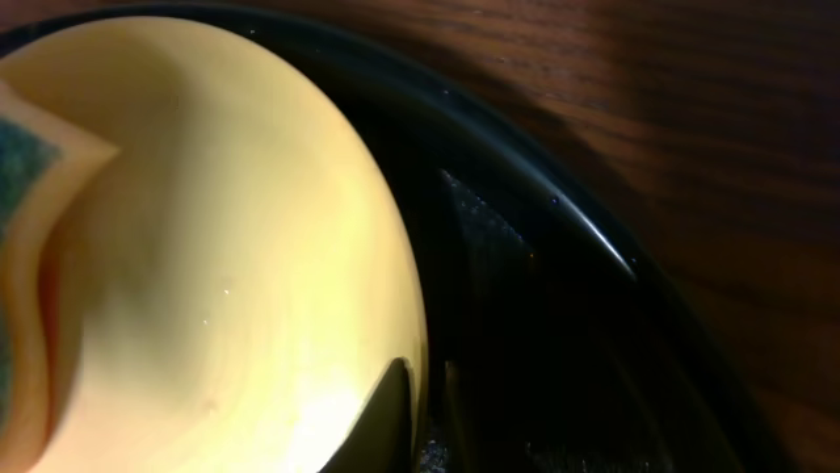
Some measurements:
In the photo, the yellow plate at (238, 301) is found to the left of the gripper.
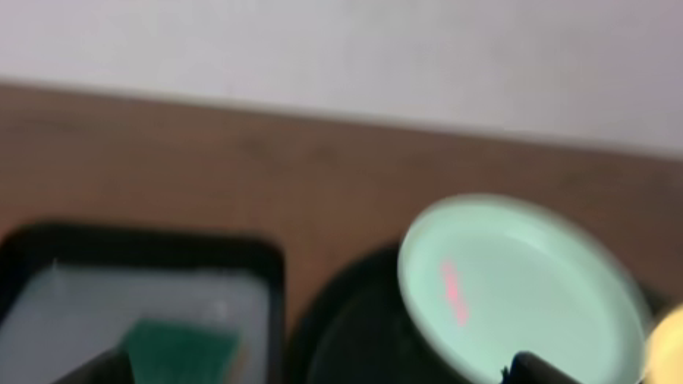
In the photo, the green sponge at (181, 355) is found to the left of the gripper.
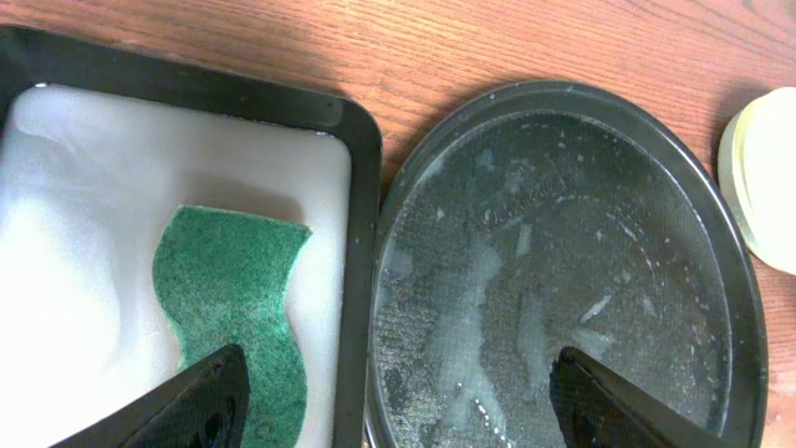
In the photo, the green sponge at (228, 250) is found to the left of the gripper.
